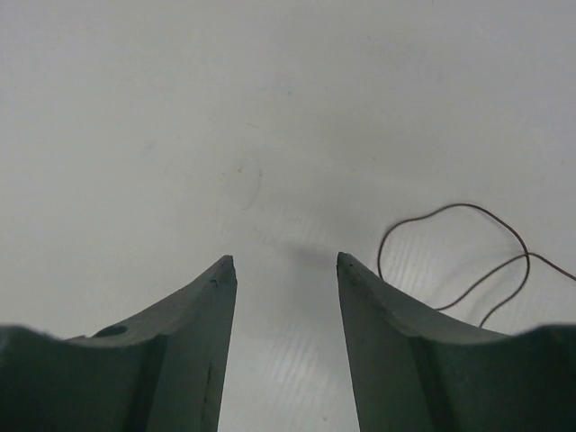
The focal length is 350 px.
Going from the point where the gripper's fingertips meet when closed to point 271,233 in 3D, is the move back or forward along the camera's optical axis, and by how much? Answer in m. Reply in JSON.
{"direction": "forward", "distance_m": 0.113}

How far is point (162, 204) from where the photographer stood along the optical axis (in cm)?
27.6

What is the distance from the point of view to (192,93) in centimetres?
27.9

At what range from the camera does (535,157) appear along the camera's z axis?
0.239 m

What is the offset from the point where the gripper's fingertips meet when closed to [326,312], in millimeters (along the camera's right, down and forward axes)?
(28, 48, 103)

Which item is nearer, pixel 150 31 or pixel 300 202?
pixel 300 202

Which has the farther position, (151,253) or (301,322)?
(151,253)

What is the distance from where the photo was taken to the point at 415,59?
0.837ft

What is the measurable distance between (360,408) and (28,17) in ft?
1.307

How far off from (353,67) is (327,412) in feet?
0.828

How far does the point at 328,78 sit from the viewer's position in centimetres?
26.3

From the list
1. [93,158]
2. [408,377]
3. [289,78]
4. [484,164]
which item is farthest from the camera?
[93,158]

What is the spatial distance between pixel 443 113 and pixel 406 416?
9.08 inches

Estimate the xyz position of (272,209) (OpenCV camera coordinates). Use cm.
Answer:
(-1.3, -0.9, 26.3)

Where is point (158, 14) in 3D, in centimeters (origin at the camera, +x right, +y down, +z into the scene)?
(-10.8, -17.1, 28.8)

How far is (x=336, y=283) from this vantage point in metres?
0.252

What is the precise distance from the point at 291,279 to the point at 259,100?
138 millimetres

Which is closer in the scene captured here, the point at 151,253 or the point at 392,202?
the point at 392,202

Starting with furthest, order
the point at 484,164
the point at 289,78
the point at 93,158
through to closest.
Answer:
the point at 93,158
the point at 289,78
the point at 484,164

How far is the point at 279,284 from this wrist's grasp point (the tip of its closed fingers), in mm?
113

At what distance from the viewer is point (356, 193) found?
0.835 feet

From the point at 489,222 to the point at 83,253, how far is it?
0.310 meters

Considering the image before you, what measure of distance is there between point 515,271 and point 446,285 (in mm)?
46

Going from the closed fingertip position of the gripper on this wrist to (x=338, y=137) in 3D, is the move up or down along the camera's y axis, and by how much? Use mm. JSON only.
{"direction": "up", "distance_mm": 79}

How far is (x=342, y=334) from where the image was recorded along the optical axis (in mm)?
250

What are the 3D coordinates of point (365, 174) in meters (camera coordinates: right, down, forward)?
(0.056, -0.034, 0.255)

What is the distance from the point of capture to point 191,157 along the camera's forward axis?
0.903ft
